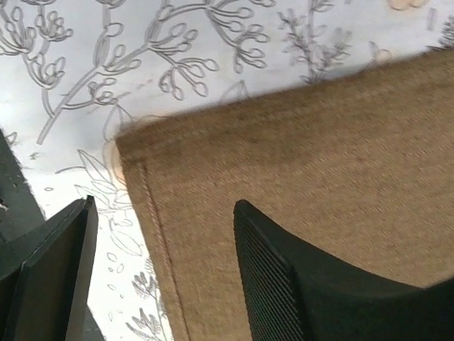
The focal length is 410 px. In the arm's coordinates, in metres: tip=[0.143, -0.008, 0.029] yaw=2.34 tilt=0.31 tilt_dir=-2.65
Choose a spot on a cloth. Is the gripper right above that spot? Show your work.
Cloth: pixel (383, 166)
Where the gripper would land: (157, 166)
Error right in the picture ~ 0.097 m
Error up in the picture ~ -0.005 m
Picture right, in the arm's axes = (cos(yaw), sin(yaw)) = (cos(2.34), sin(2.34)) = (-0.696, 0.718)
Picture up, in the arm's axes = (-sin(yaw), cos(yaw)) = (-0.718, -0.696)
Move = error right * picture right + error up * picture up = 0.097 * (-0.696, 0.718) + (-0.005) * (-0.718, -0.696) = (-0.064, 0.073) m
New position = tip + move = (0.143, -0.008) + (-0.064, 0.073) = (0.079, 0.065) m
Length of the move = sqrt((-0.064)**2 + 0.073**2) = 0.097 m
Lined up (within 0.02 m)? 0.097 >= 0.02, so no
